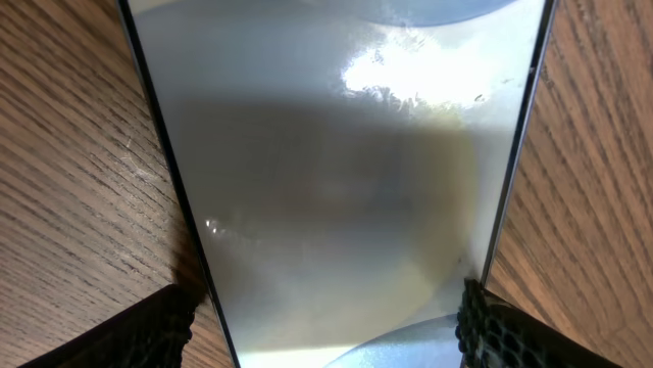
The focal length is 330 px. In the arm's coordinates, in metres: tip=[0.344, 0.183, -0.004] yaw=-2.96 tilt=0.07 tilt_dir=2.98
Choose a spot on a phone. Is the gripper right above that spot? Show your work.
Phone: at (341, 107)
Where the gripper would land: (323, 288)
Gap right in the picture ≈ 0.004 m
Gap up in the picture ≈ 0.054 m
Picture right, in the arm's axes = (cos(yaw), sin(yaw)) = (cos(-2.96), sin(-2.96)) = (-0.984, -0.181)
Picture up, in the arm's axes = (-sin(yaw), cos(yaw)) = (0.181, -0.984)
Move = gap right * picture right + gap up * picture up = 0.004 * (-0.984, -0.181) + 0.054 * (0.181, -0.984) = (0.006, -0.054) m
New position = tip + move = (0.344, 0.183) + (0.006, -0.054) = (0.350, 0.129) m
Distance to move = sqrt(0.006^2 + (-0.054)^2) = 0.054 m
Lined up (within 0.02 m)? 0.054 >= 0.02, so no
